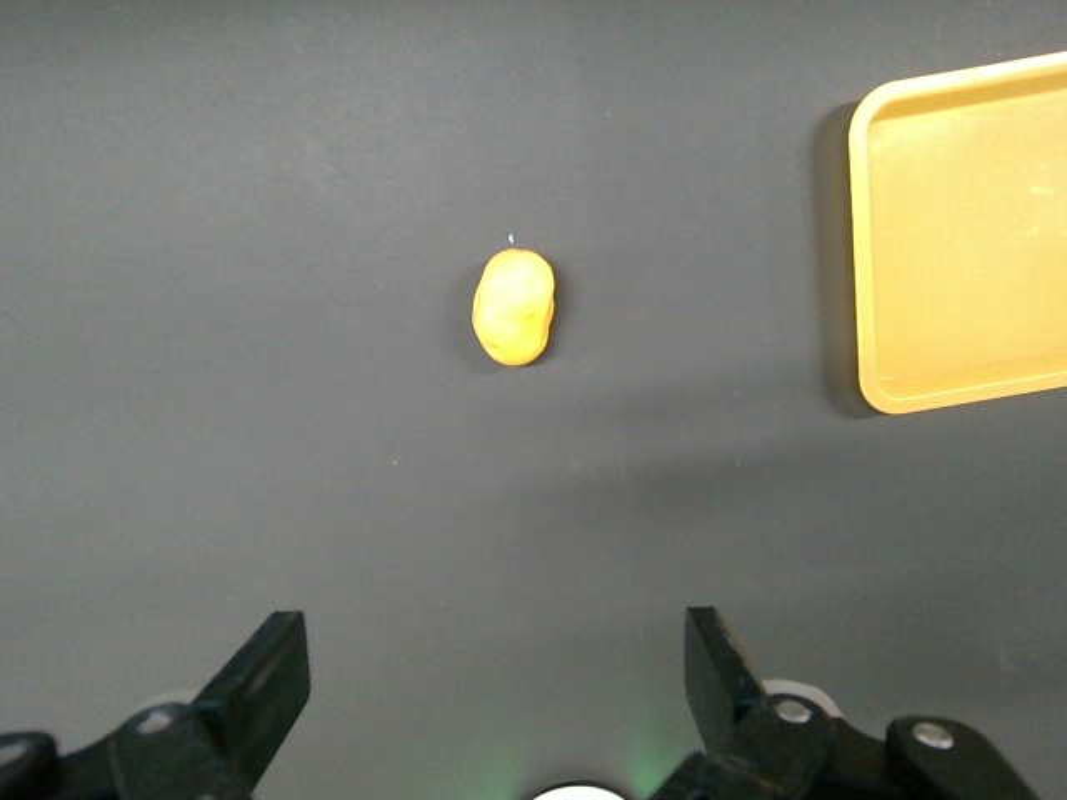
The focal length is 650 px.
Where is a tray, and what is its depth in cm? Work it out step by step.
Location: (957, 154)
Edge pixels: (956, 73), (970, 401)
Size in the image = sqrt((970 - 956)^2 + (401 - 73)^2) = 328 px
True size: about 26.0 cm
Distance from the camera = focal length * true size / size in the image = 650 * 26.0 / 328 = 51.5 cm
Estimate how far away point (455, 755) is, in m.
0.641
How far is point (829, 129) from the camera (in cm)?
51.3
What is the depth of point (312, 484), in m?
0.570
